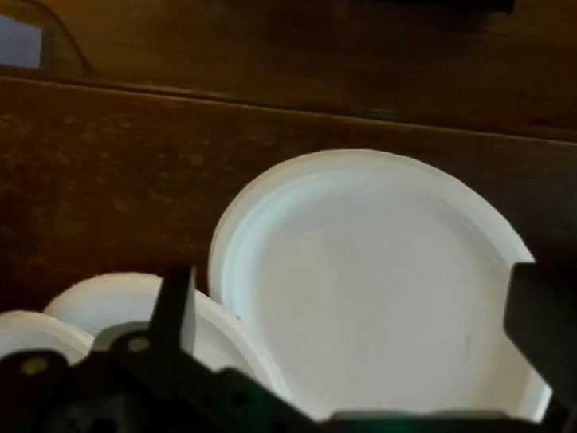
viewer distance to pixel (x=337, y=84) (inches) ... 55.5
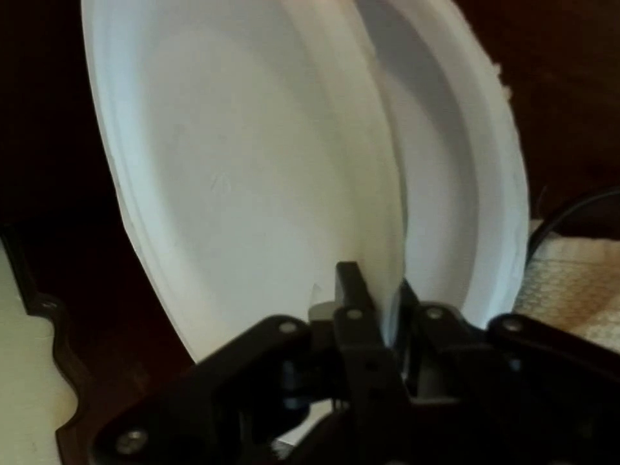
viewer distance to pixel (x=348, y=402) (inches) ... 3.5
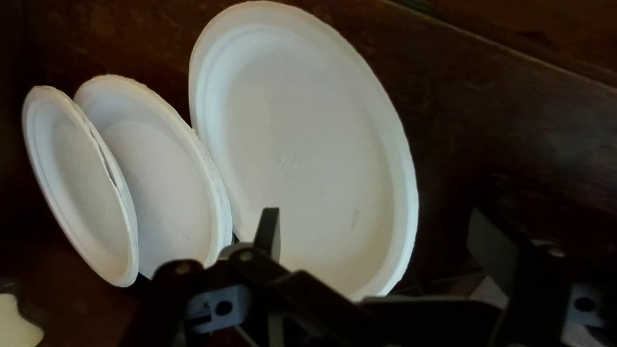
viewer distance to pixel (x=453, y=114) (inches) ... 11.9
